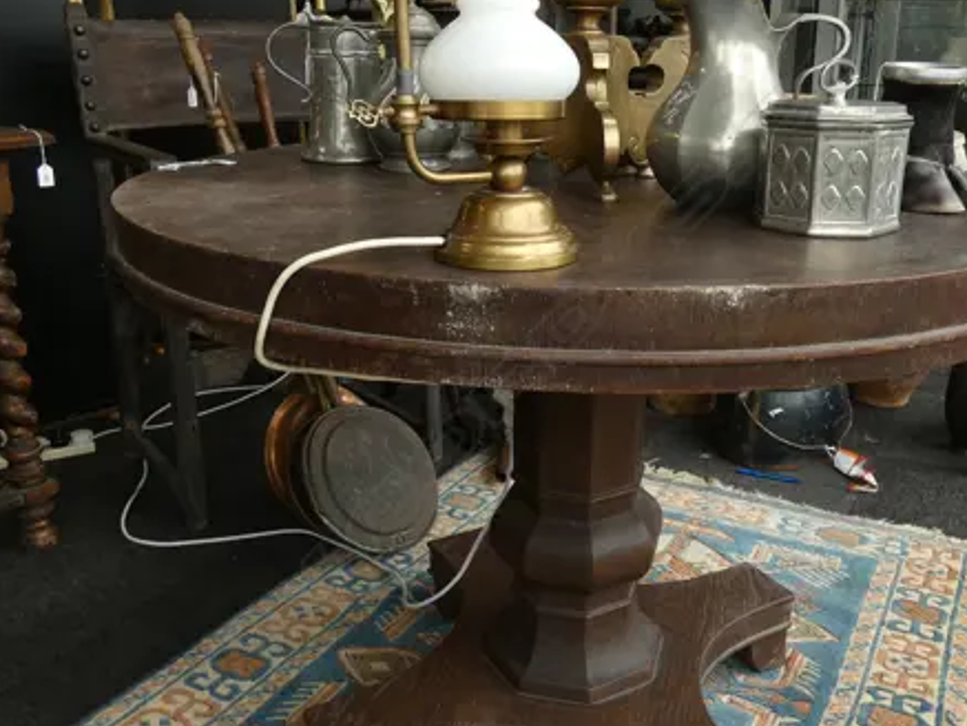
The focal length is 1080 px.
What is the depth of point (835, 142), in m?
0.93
